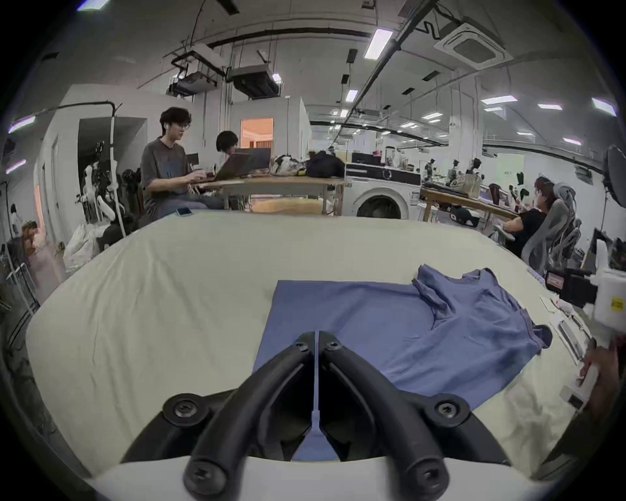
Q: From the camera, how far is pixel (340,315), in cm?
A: The z-distance from the camera to pixel (340,315) is 31 centimeters.
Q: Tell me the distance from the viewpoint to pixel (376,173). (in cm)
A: The estimated depth of pixel (376,173) from the camera is 114 centimeters.
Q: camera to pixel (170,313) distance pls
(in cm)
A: The distance from the camera to pixel (170,313) is 27 centimeters.
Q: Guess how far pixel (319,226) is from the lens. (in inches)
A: The estimated depth of pixel (319,226) from the camera is 31 inches.
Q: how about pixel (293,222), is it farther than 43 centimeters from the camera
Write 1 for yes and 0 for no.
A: 1
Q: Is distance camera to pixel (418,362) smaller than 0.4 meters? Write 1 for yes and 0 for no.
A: 1
